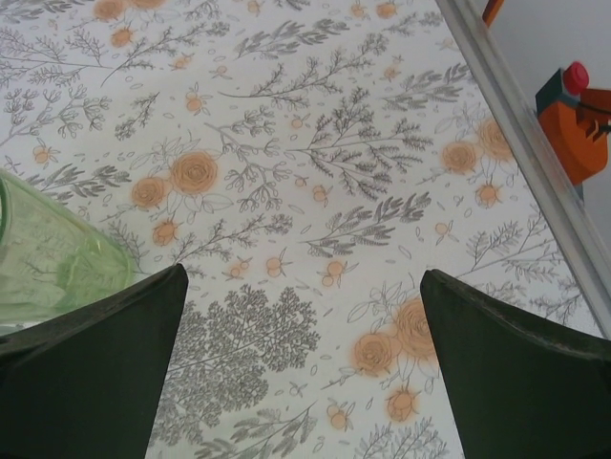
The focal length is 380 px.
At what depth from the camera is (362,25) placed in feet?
1.150

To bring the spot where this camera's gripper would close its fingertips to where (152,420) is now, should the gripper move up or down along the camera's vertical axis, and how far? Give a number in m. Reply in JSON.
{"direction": "down", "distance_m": 0.042}

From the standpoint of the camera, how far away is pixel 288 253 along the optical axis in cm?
29.4

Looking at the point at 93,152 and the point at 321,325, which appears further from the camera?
the point at 93,152

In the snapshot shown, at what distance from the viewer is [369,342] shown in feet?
0.901

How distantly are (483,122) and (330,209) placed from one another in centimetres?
15.3

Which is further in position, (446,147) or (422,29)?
(422,29)

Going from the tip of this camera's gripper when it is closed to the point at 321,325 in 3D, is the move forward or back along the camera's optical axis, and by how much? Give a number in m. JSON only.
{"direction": "forward", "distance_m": 0.130}

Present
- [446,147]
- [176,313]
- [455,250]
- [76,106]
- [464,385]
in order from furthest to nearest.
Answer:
[76,106] > [446,147] > [455,250] > [176,313] > [464,385]

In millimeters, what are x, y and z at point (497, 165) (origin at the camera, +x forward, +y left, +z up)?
(309, -157, 51)

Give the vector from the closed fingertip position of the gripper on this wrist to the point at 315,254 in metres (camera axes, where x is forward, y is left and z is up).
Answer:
(0.144, -0.008, -0.002)

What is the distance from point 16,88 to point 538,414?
17.55 inches

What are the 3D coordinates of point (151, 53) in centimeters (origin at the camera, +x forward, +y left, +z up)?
(34.9, 14.6, 16.4)

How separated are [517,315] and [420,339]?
19.1 centimetres

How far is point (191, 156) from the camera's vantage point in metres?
0.319

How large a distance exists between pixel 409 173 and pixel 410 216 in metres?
0.037

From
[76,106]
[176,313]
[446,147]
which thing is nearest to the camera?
[176,313]

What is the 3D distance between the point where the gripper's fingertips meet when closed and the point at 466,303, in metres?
0.063

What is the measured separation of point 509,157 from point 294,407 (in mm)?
261

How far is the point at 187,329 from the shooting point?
28.1cm

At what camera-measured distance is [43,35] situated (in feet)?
1.176

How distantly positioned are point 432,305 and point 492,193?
20.4 cm

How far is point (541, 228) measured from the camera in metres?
0.293

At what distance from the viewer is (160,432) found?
10.34 inches

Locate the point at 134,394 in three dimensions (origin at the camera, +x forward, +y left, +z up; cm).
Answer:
(10.6, 4.9, -4.7)

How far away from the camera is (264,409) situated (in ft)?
0.868

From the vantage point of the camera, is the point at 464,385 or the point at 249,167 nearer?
the point at 464,385
